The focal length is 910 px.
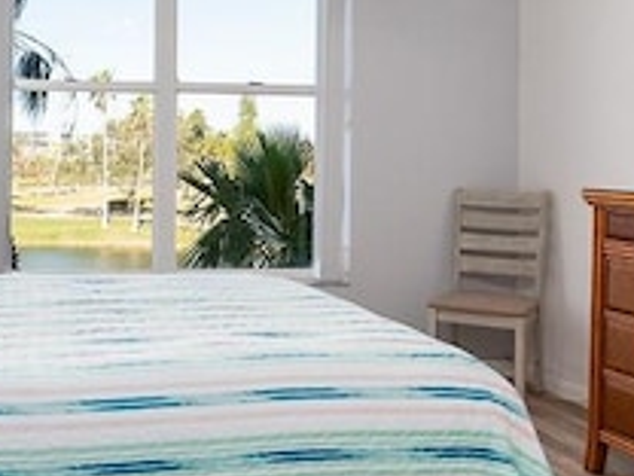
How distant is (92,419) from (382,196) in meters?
3.33

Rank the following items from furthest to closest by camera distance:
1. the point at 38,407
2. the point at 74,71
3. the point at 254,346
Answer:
the point at 74,71 → the point at 254,346 → the point at 38,407

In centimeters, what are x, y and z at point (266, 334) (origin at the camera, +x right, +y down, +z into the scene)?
(-12, 20, 198)

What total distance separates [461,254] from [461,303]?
1.52 feet

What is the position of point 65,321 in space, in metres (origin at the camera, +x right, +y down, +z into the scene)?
(-0.60, 0.20, 2.08)

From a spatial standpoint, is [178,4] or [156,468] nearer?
[156,468]

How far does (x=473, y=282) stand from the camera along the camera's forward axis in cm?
489

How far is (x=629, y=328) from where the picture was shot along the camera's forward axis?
339cm

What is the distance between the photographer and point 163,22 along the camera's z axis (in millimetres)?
4436

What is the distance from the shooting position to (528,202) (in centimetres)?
474

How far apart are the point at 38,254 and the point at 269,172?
1265 mm

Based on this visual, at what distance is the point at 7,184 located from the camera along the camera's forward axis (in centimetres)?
421

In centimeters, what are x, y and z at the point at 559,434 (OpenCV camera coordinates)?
(95, 79, 403)

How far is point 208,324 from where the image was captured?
2074 millimetres

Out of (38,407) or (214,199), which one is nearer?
(38,407)

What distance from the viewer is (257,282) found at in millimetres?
2740

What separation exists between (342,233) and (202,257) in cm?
73

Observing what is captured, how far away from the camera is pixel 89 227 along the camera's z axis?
14.7 feet

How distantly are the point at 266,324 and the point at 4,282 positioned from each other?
1033 mm

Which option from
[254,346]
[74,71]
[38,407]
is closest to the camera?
[38,407]

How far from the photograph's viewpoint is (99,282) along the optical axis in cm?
269

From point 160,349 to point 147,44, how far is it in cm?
295

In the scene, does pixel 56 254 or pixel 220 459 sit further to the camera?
pixel 56 254
